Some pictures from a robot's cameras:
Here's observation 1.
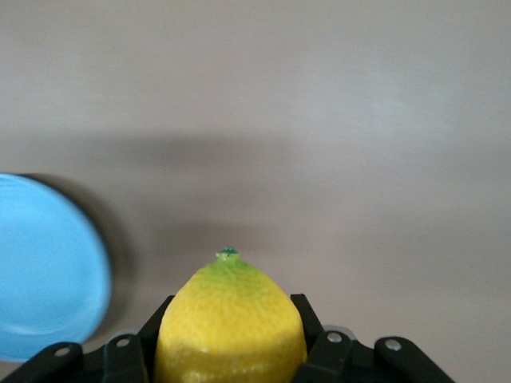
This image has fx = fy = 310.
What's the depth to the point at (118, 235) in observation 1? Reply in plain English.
The point at (118, 235) in observation 1 appears at a camera distance of 32 centimetres.
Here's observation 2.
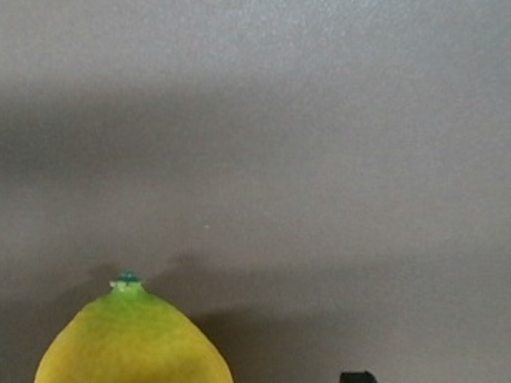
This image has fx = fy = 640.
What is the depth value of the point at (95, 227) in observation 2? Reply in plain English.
The distance from the camera to the point at (95, 227) in observation 2 is 20 centimetres.
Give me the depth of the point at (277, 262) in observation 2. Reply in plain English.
Measured from the camera, the point at (277, 262) in observation 2 is 21 centimetres away.
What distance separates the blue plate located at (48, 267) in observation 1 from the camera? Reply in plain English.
The camera's distance to the blue plate located at (48, 267) in observation 1 comes out to 32 centimetres.
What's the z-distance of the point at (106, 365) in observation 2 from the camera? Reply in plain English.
By my estimate, the point at (106, 365) in observation 2 is 16 centimetres from the camera.
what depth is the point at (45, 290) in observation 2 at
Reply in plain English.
The point at (45, 290) in observation 2 has a depth from the camera of 20 centimetres.
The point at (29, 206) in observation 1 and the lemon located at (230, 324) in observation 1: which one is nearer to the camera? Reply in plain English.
From the camera's viewpoint, the closer of the point at (29, 206) in observation 1 and the lemon located at (230, 324) in observation 1 is the lemon located at (230, 324) in observation 1.
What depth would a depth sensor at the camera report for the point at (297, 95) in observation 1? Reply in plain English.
The camera sees the point at (297, 95) in observation 1 at a depth of 28 centimetres.
